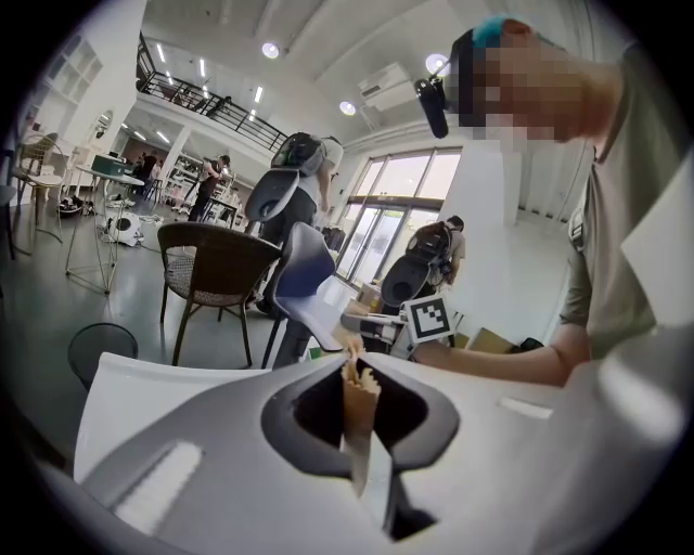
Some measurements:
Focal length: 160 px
how far away is the surface at (x=283, y=287) from the camera in this shot
Measure in m. No need to be exact. -> 0.8
how far away is the surface at (x=246, y=353) from the camera in this shot
Measure in m. No need to be exact. -> 0.7
how far away is the surface at (x=347, y=154) from the camera in this shot
Measure in m. No need to be exact. -> 5.4
